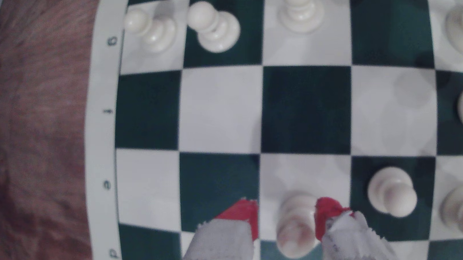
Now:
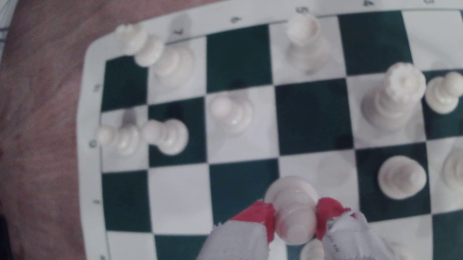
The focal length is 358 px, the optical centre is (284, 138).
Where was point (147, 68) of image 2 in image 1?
out of view
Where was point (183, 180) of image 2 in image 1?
[228, 84]
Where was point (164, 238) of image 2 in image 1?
[191, 155]
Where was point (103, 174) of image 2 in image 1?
[120, 77]
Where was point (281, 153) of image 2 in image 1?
[354, 62]
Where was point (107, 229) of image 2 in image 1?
[117, 147]
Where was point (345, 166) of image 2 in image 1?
[425, 87]
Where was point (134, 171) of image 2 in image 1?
[163, 72]
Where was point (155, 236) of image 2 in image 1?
[181, 154]
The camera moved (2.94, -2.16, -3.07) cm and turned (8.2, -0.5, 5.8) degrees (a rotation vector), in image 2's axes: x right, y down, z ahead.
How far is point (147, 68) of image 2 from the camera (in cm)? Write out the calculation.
In image 1: out of view, so can't triangulate
Depth by eye ~ 19.6 cm
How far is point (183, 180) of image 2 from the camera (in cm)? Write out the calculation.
In image 1: (228, 84)
Lens distortion: small
Corrected for the turn = (228, 84) rotated by (-8.2, 0.5, -5.8) degrees = (229, 141)
Shift in x = 229 - 183 = 46 px
Pixels from centre = 229 - 284 = -55 px
Depth = (focal length * move right - pixels from centre * move ahead) / shift = (358 * 2.94 - (-55) * (-3.07)) / 46 = (1052.52 - 168.85) / 46 = 883.67 / 46 = 19.2 cm
